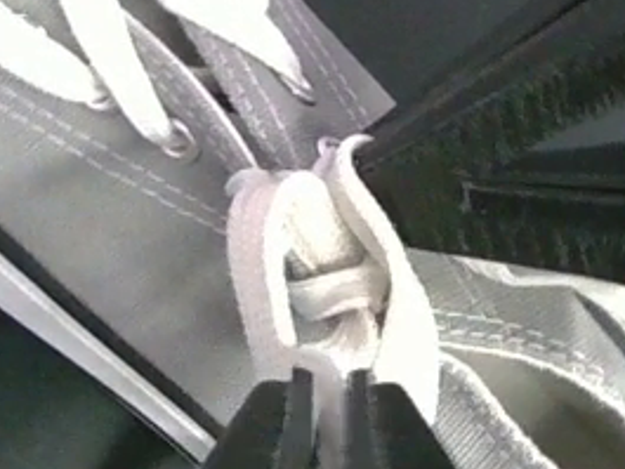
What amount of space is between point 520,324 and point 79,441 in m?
0.087

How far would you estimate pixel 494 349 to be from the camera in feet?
0.509

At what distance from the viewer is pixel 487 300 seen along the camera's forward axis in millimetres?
156

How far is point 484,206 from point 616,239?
0.064 ft

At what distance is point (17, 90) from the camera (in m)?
0.162

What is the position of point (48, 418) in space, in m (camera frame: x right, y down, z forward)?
(-0.050, 0.035, 0.183)

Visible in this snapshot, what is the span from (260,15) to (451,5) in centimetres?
11.1

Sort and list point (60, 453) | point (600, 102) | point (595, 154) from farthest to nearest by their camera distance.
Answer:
point (60, 453), point (595, 154), point (600, 102)

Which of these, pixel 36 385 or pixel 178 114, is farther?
pixel 36 385

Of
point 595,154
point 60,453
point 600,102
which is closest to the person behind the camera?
point 600,102

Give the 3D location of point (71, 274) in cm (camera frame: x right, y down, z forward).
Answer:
(-4.2, 0.7, 16.4)

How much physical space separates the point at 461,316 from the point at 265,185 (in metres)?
0.039

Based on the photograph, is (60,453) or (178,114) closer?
(178,114)

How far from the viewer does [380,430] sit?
8.1cm

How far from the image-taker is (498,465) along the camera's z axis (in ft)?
0.552

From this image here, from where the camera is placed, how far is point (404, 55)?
0.243 meters

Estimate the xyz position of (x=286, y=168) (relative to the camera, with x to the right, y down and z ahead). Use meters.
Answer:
(-0.004, -0.011, 0.152)

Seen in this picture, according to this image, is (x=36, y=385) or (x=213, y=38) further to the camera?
(x=36, y=385)

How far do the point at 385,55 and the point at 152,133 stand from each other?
10.0 cm

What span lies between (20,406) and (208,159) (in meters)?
0.062

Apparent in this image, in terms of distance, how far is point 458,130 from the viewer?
5.15 inches

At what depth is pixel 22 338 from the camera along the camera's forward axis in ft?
0.608

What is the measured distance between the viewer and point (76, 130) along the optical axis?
0.165m
